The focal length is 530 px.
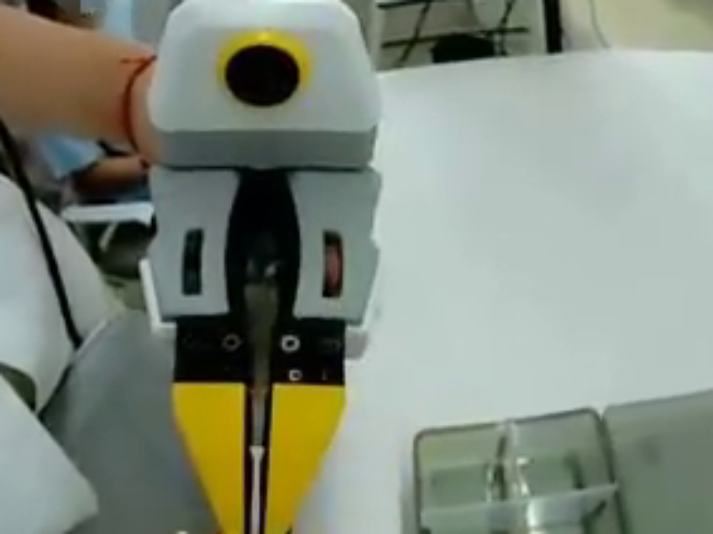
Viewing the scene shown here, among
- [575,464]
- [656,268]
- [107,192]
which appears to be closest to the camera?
[575,464]

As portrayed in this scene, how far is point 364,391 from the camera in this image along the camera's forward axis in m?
0.380

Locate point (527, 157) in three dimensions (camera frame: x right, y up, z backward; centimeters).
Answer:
(19.3, 12.1, -56.4)

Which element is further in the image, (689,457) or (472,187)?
(472,187)

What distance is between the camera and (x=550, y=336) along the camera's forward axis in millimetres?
390

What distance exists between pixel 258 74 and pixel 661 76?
770 millimetres

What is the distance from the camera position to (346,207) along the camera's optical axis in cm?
18.3

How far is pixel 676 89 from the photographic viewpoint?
0.650 metres

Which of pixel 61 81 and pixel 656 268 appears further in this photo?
pixel 656 268

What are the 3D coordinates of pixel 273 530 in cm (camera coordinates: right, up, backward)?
(-2.0, -7.1, -13.0)

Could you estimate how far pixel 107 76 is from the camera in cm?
27.2

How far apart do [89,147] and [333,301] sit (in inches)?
40.27

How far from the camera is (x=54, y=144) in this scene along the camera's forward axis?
96.7 cm

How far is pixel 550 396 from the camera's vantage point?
1.156 feet

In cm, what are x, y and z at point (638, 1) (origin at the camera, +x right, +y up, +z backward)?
(212.2, 189.9, -312.0)

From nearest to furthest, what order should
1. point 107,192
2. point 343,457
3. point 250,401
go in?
point 250,401 < point 343,457 < point 107,192

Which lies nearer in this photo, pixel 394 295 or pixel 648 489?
pixel 648 489

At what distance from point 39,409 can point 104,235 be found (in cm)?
108.1

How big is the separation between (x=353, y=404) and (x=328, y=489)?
0.068 meters

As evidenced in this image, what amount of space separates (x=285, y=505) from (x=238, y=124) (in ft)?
0.385

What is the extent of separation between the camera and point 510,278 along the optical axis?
1.441 ft

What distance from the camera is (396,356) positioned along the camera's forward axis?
399mm

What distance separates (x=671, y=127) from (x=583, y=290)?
1.097 ft
